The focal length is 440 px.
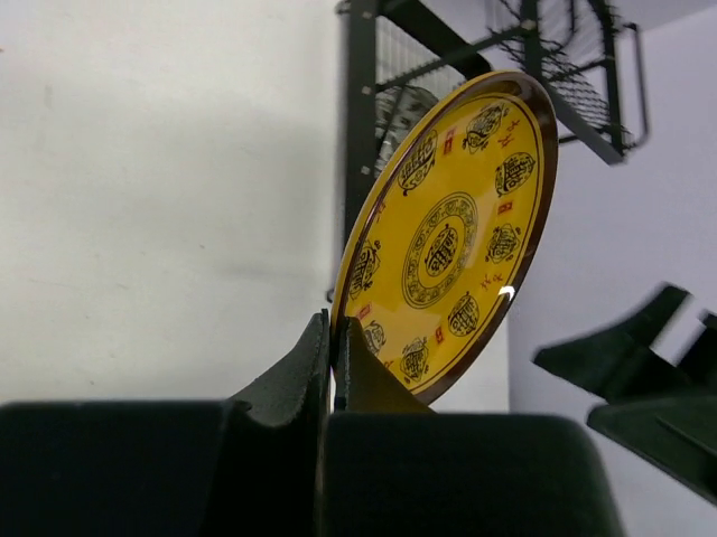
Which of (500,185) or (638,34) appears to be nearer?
(500,185)

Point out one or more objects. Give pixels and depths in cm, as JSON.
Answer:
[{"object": "plate", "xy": [454, 241], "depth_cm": 20.2}]

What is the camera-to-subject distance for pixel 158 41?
0.388m

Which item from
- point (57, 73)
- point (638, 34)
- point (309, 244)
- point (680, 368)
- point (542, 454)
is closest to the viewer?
point (542, 454)

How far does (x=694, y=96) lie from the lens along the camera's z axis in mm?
680

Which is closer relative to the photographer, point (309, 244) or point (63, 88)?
point (63, 88)

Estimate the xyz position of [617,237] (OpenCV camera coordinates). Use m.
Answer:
(0.444, -0.057, 0.740)

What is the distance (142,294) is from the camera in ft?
1.198

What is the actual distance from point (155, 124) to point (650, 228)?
734mm

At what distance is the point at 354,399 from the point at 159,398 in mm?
346

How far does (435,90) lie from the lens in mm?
685

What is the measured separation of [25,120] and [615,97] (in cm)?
63.7

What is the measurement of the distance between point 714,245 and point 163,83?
0.765m

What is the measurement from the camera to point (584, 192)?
783 mm

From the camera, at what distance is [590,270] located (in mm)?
766

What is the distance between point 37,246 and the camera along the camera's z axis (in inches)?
12.43

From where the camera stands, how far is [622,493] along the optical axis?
0.711 m

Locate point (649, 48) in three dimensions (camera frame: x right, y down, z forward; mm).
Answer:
(491, -375, 728)
